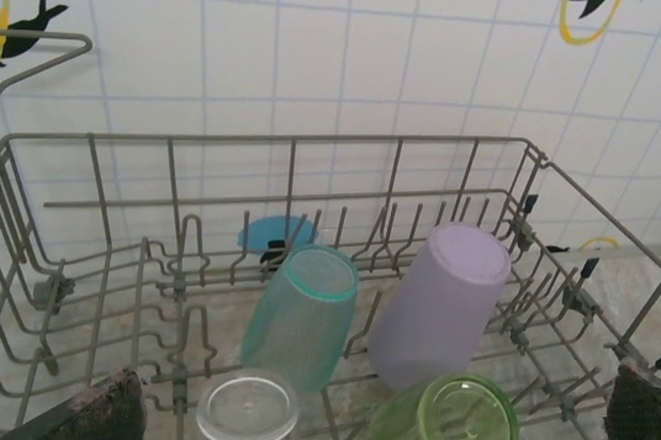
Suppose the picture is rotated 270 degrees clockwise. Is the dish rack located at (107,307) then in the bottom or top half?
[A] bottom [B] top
A
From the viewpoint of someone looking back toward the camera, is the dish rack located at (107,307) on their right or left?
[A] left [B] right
B
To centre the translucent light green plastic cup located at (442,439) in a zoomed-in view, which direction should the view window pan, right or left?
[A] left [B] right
B
